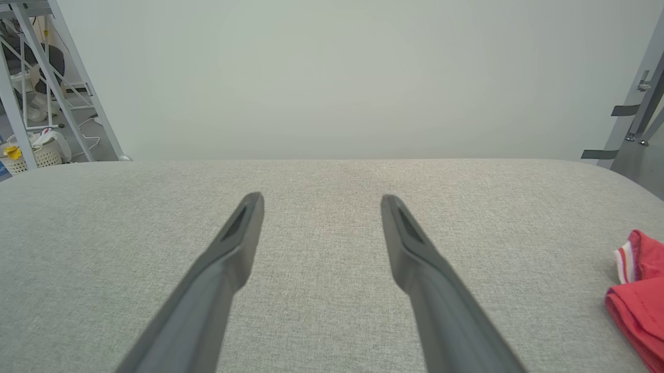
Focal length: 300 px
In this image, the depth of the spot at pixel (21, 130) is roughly 87.9 centimetres.
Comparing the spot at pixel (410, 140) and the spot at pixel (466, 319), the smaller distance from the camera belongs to the spot at pixel (466, 319).
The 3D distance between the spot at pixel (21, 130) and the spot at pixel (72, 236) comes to 97.7 centimetres.
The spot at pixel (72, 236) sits 30.6 centimetres from the camera.
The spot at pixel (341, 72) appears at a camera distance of 54.3 centimetres.
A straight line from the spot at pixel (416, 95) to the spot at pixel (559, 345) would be 43.7 centimetres long.
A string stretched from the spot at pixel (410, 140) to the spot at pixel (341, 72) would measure 19.1 centimetres.
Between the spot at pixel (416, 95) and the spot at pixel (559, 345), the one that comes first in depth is the spot at pixel (559, 345).
